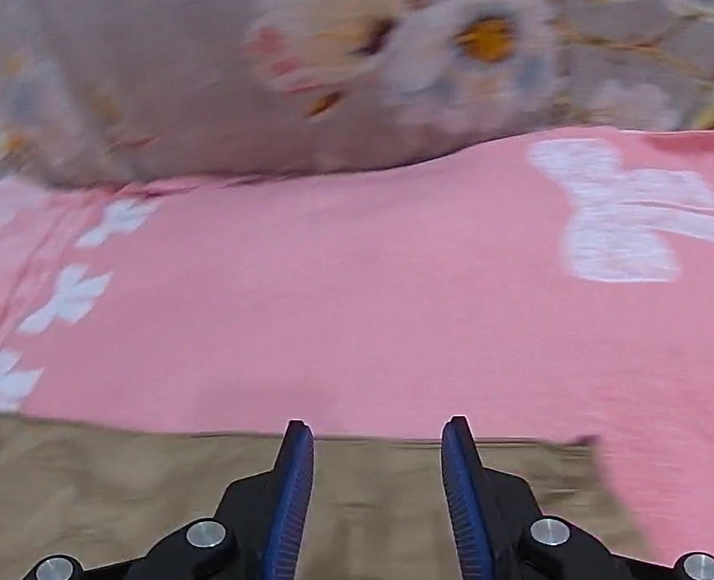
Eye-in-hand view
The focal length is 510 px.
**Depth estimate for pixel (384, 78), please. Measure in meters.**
It's roughly 0.537 meters from the lens.

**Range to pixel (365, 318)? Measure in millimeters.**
409 millimeters.

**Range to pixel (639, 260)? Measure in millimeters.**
Around 406 millimeters.

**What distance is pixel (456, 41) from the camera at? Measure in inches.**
Approximately 20.1 inches.

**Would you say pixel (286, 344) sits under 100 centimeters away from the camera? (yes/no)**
Yes

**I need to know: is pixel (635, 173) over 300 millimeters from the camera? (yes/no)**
Yes

